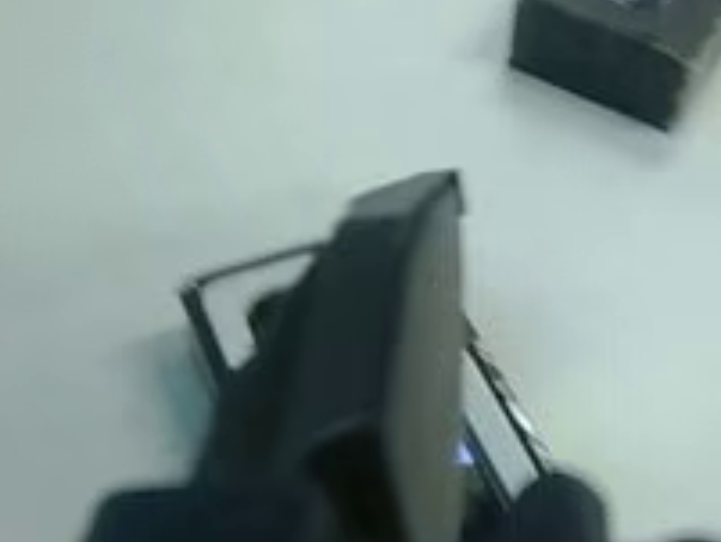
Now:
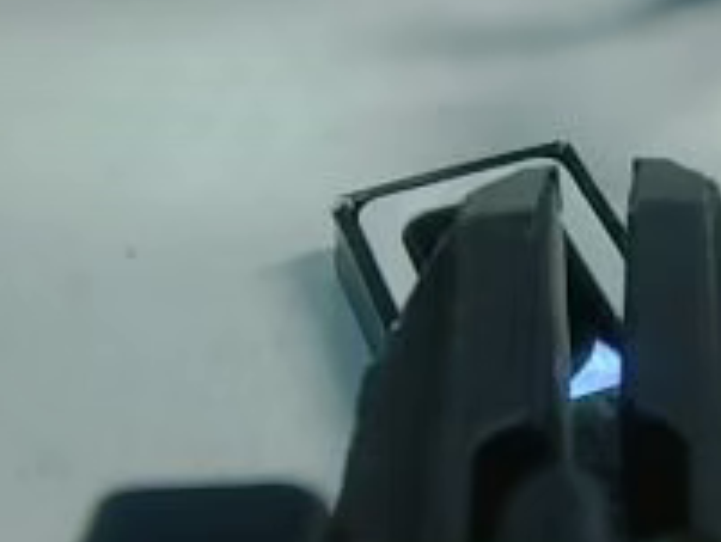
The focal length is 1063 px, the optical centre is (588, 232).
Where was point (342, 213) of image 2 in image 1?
[187, 294]
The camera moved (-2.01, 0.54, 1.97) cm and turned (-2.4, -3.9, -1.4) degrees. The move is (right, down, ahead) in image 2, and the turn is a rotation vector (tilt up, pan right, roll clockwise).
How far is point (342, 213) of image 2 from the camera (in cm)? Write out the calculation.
Match in image 1: (187, 294)
Lens distortion: small
With the camera's turn undone = (187, 294) rotated by (2.4, 3.9, 1.4) degrees = (267, 240)
Parallax in x = 267 - 342 = -75 px
Pixels from centre = 267 - 588 = -321 px
Depth = (focal length · move right - pixels from centre · move ahead) / parallax = (1063 · (-2.01) - (-321) · 1.97) / (-75) = (-2136.63 - (-632.37)) / (-75) = -1504.26 / (-75) = 20.1 cm
